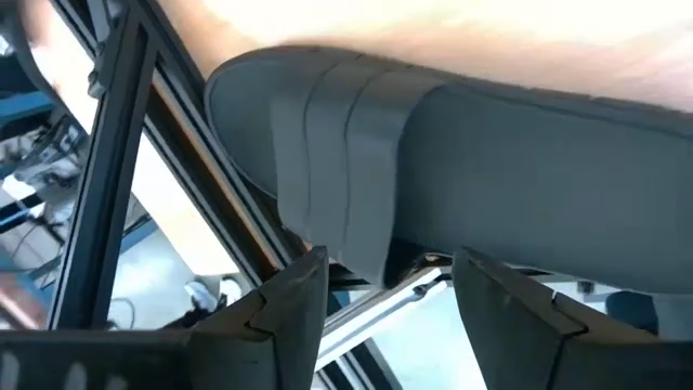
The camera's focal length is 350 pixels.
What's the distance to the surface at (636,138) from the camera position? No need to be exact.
The surface at (636,138) appears at a camera distance of 0.14 m.

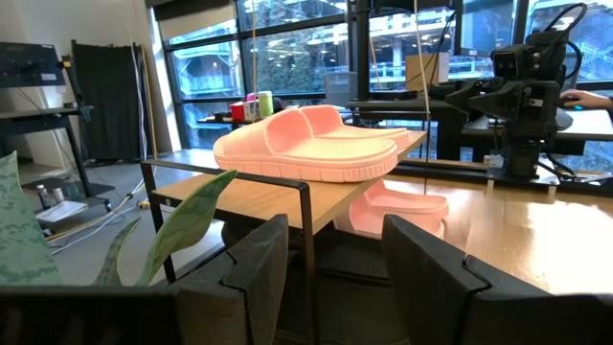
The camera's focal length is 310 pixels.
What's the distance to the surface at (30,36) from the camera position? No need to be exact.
The surface at (30,36) appears at a camera distance of 3.52 m.

